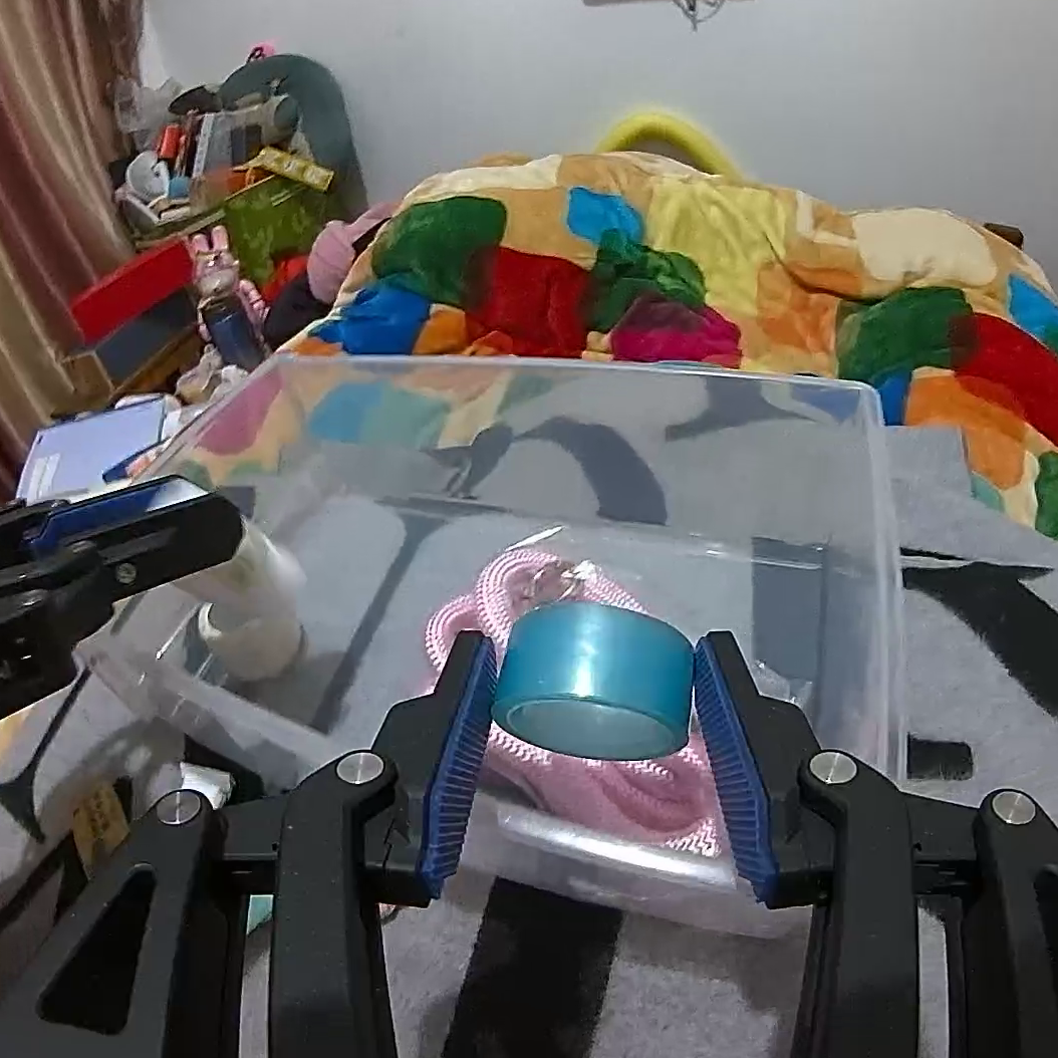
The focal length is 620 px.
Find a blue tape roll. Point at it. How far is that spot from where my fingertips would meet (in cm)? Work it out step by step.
Where the fingertips would meet: pixel (592, 670), depth ~ 12.9 cm
Blue tape roll: pixel (592, 687), depth ~ 10.0 cm
Ahead = object depth - fingertip depth = 10.0 - 12.9 = -2.9 cm
Right of the fingertips ~ 0.0 cm
Down from the fingertips ~ -0.5 cm
Distance = sqrt(ahead**2 + right**2 + down**2) = sqrt((-2.9)**2 + 0.0**2 + (-0.5)**2) = 2.9 cm
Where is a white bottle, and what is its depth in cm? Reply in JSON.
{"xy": [256, 606], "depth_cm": 19.3}
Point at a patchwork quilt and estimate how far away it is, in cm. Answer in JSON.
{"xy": [703, 275], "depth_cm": 68.3}
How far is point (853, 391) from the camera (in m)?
0.187
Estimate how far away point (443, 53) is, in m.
1.300
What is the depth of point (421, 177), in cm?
158.5
